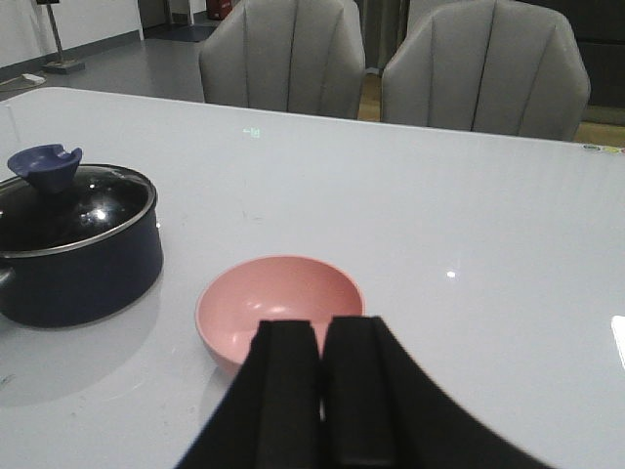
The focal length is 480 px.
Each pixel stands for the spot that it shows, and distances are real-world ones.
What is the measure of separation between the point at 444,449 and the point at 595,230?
2.092ft

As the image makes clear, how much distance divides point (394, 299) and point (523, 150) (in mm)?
484

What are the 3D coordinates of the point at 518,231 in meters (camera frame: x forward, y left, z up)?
(0.605, -0.261, -0.010)

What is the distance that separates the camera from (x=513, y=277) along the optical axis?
52.2 cm

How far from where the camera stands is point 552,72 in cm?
114.4

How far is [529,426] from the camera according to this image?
366 millimetres

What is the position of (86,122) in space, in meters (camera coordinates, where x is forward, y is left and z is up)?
(0.886, 0.407, 0.184)

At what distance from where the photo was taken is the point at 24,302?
0.416m

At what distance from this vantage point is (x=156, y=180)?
697 mm

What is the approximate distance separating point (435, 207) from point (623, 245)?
22.4 centimetres

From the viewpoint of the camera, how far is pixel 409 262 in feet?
1.777

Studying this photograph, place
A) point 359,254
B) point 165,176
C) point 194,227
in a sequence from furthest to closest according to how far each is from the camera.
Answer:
point 165,176 > point 194,227 > point 359,254

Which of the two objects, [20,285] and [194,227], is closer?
[20,285]

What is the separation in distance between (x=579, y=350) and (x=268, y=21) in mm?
1224

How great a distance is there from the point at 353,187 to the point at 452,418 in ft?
2.046

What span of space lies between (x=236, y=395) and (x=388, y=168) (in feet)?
2.266

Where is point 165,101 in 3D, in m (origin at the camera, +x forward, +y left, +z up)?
(1.000, 0.297, 0.253)

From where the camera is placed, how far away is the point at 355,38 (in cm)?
128.4

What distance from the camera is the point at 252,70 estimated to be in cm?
142.2

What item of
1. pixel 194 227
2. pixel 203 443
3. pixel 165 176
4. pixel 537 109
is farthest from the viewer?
pixel 537 109

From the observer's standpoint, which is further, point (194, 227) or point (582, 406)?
point (194, 227)

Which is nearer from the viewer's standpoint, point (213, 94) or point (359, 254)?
point (359, 254)

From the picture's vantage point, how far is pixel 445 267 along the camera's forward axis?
53.5 centimetres
